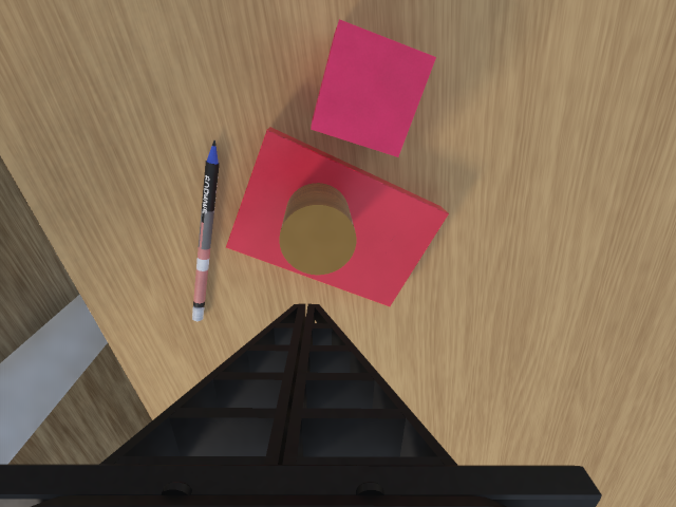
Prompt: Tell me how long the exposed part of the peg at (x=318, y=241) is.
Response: ~4.0 cm.

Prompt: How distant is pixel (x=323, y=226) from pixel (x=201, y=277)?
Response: ~10.9 cm.

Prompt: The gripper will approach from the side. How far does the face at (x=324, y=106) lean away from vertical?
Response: ~90 degrees.

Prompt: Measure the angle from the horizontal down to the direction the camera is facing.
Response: ~63 degrees.

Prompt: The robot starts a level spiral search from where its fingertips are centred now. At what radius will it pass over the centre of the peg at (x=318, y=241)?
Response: ~1.1 cm.

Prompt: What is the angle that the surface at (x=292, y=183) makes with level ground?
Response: ~1 degree.

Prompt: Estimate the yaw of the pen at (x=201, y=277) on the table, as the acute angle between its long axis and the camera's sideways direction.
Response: ~75 degrees.

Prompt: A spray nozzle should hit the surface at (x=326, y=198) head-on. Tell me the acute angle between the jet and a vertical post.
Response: ~90 degrees.

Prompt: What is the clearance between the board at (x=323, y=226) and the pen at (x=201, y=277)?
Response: ~1.1 cm.

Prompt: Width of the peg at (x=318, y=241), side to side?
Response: ~3.8 cm.

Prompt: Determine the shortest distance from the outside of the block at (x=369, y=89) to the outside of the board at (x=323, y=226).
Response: ~1.3 cm.

